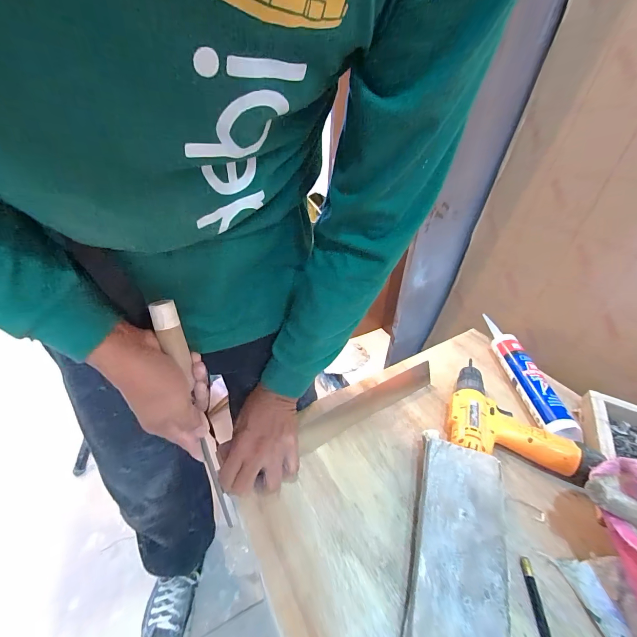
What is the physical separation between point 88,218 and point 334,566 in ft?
1.41

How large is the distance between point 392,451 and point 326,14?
0.49 metres

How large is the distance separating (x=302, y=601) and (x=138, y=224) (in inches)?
16.03

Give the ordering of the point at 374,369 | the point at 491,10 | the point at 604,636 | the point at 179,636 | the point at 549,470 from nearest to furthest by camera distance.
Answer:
the point at 491,10
the point at 604,636
the point at 549,470
the point at 179,636
the point at 374,369

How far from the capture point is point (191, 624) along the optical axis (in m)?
0.69

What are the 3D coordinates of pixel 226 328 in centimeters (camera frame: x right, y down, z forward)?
(-11.9, 1.3, 39.9)

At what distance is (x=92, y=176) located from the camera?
0.733 feet

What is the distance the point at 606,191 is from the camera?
543 millimetres

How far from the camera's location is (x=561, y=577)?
35.1 centimetres

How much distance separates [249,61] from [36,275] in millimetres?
243

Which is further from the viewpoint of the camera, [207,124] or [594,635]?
[594,635]

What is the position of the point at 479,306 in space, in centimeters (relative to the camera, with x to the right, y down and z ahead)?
(41.4, -3.2, 79.8)

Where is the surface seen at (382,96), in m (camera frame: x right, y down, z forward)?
(0.044, -0.152, 0.213)

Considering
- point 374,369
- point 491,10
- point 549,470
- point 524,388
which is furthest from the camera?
point 374,369

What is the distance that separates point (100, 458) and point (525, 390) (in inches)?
27.55

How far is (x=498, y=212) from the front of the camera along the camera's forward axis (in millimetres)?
705

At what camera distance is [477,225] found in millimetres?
761

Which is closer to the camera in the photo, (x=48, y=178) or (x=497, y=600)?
(x=48, y=178)

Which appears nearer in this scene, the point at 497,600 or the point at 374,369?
the point at 497,600

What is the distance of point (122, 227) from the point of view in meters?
0.25

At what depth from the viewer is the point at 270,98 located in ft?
0.62

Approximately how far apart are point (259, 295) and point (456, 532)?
0.36m

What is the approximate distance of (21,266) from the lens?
0.26 metres
